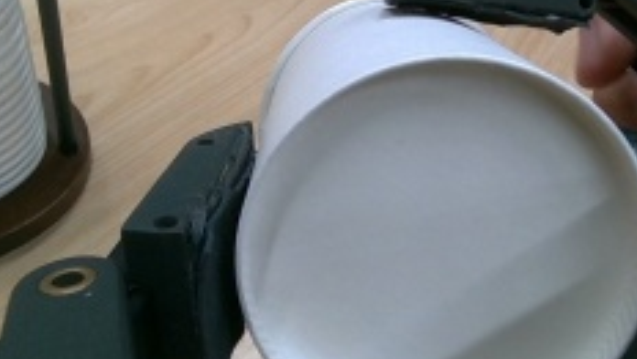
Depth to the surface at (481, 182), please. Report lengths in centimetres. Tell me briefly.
Somewhere near 7.8 centimeters.

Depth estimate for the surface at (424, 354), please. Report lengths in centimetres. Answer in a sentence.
That's 8.4 centimeters.

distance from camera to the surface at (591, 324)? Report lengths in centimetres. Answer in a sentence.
The depth is 8.1 centimeters.

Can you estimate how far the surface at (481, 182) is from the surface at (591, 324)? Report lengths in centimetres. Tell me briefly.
Estimated: 2.6 centimeters.

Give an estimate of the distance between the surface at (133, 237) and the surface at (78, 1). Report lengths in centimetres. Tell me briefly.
Just about 32.2 centimeters.

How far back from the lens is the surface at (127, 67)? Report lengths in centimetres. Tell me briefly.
Maybe 32.0 centimeters.

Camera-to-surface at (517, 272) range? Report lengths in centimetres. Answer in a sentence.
I'd estimate 8.1 centimeters.

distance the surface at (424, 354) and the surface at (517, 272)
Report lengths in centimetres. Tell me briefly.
Close to 1.7 centimeters.

